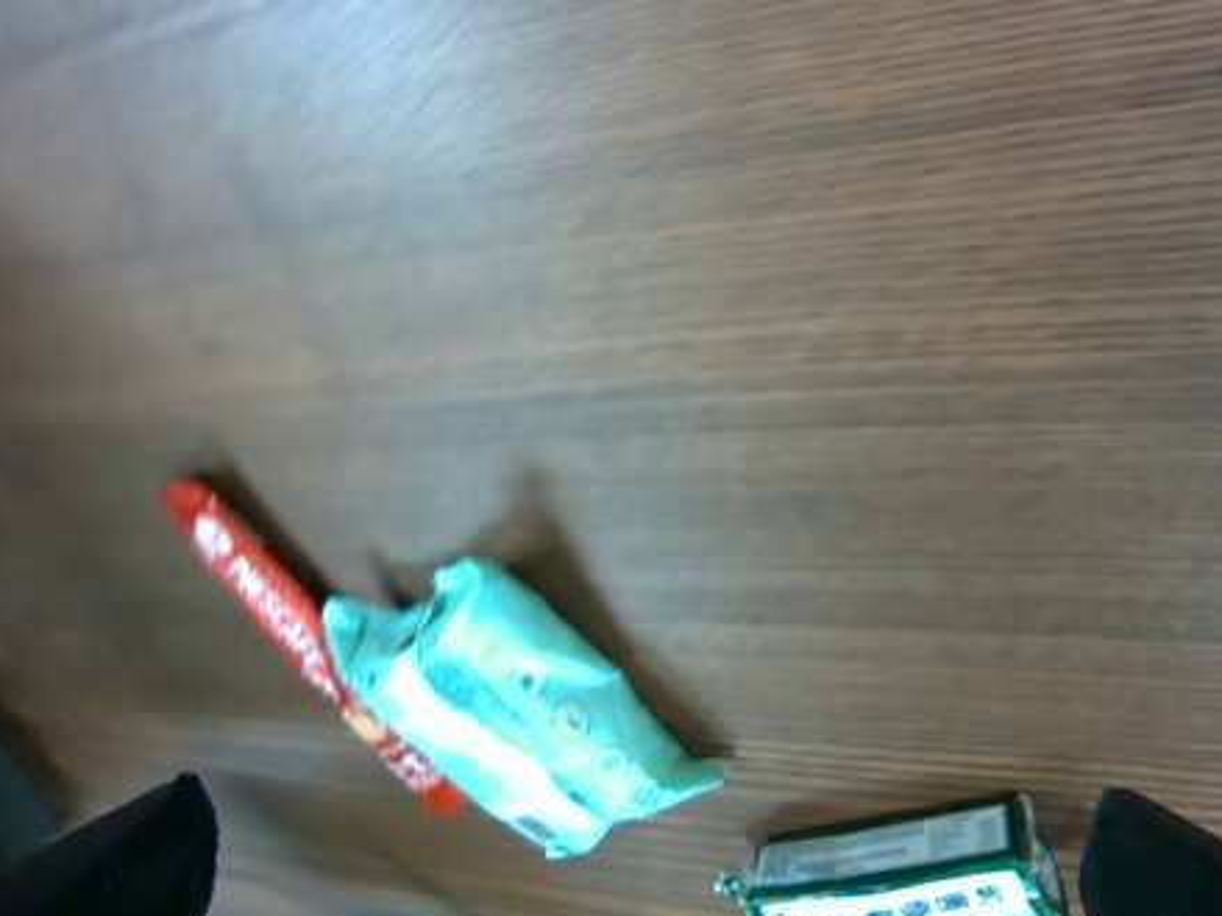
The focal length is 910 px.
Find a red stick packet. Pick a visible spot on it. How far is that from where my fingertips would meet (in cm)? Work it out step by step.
Where the fingertips would meet: pixel (646, 829), depth ~ 9.5 cm
Red stick packet: pixel (290, 638), depth ~ 31.3 cm
Forward = object depth - fingertip depth = 31.3 - 9.5 = 21.8 cm
Right of the fingertips ~ -12.4 cm
Down from the fingertips ~ 1.4 cm
Total distance = sqrt(forward**2 + right**2 + down**2) = sqrt(21.8**2 + (-12.4)**2 + 1.4**2) = 25.1 cm
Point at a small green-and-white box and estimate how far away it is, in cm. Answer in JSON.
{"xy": [903, 875], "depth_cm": 27.1}
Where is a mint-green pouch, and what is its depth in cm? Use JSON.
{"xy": [505, 703], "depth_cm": 26.9}
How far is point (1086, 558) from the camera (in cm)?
23.2
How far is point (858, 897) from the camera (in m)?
0.277
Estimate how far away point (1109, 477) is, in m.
0.220
